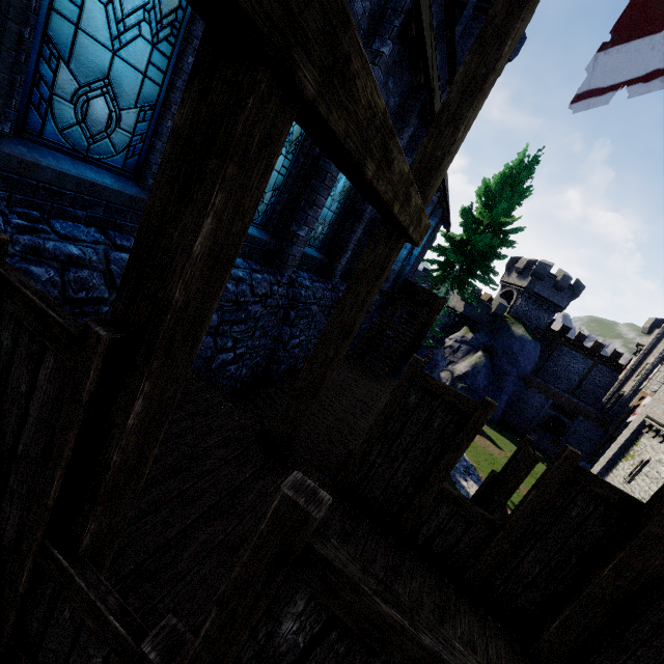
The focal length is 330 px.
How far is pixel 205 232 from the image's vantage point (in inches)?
50.5

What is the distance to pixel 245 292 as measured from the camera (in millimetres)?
6527

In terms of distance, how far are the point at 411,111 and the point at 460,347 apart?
31878 mm

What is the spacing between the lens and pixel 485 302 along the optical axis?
1527 inches

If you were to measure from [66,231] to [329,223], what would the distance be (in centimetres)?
676

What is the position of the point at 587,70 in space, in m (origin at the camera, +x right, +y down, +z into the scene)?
(2.35, -2.41, 3.05)

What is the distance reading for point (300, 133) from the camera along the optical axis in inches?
255

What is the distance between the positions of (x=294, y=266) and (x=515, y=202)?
1788 cm

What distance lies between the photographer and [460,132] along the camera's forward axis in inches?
138

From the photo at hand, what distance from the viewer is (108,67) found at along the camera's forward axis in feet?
11.4

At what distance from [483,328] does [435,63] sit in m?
30.7

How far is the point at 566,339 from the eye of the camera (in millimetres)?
41031

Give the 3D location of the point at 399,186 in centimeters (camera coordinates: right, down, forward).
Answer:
(53, -114, 260)

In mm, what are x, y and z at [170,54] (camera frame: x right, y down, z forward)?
(-1890, -3251, 3889)

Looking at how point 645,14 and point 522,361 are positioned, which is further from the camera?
point 522,361

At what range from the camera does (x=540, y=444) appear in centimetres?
3444

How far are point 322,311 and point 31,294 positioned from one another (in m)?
9.36

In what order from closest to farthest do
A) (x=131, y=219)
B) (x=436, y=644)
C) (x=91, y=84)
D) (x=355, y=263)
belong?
1. (x=436, y=644)
2. (x=91, y=84)
3. (x=131, y=219)
4. (x=355, y=263)

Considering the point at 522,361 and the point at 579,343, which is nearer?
the point at 522,361

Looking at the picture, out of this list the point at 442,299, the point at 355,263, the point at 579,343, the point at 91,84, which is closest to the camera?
the point at 91,84

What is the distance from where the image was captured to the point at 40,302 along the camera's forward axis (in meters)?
1.58

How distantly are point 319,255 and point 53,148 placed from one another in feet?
21.6

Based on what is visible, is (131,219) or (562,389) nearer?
(131,219)
